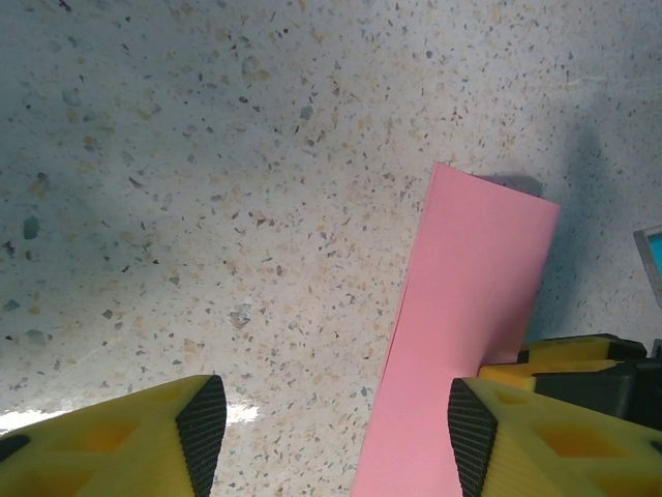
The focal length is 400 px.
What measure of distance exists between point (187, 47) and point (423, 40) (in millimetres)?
93

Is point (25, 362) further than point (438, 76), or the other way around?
point (438, 76)

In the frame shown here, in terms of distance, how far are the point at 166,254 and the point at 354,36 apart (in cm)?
9.6

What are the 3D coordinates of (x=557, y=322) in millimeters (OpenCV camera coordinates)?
(152, 50, 269)

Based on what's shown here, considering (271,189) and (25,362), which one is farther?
(271,189)

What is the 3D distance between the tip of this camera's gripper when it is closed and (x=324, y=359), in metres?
0.068

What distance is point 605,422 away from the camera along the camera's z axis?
0.068m

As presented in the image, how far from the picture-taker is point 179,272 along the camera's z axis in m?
0.121

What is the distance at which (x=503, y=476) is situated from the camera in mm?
67

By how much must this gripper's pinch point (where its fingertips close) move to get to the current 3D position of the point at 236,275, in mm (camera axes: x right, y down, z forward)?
(-32, -25, 39)

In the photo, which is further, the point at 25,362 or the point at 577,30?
the point at 577,30

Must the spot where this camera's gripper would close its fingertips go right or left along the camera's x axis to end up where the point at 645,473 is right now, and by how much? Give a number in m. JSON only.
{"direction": "right", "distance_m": 0.043}

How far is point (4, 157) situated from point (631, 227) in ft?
1.243

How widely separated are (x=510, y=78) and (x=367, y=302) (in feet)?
0.421

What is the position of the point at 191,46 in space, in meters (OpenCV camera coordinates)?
(-0.039, -0.056, 0.111)

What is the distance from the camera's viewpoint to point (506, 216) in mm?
210

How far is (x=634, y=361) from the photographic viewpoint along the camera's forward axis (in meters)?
0.174

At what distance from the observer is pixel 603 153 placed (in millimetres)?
260

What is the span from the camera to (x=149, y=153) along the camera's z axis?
4.34 inches

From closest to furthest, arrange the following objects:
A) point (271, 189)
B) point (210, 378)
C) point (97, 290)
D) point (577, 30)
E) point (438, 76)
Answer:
point (210, 378) → point (97, 290) → point (271, 189) → point (438, 76) → point (577, 30)

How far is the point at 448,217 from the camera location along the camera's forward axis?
0.185 meters

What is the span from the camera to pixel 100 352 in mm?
113

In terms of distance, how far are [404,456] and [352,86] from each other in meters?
0.175

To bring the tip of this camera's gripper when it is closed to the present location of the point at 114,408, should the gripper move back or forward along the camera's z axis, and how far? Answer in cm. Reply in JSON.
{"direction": "back", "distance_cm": 2.0}

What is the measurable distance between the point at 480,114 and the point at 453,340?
110 millimetres

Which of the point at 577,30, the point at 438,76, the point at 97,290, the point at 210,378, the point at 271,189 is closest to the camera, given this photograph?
the point at 210,378

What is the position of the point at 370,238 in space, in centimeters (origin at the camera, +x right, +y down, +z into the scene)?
(1.6, -0.4, 16.1)
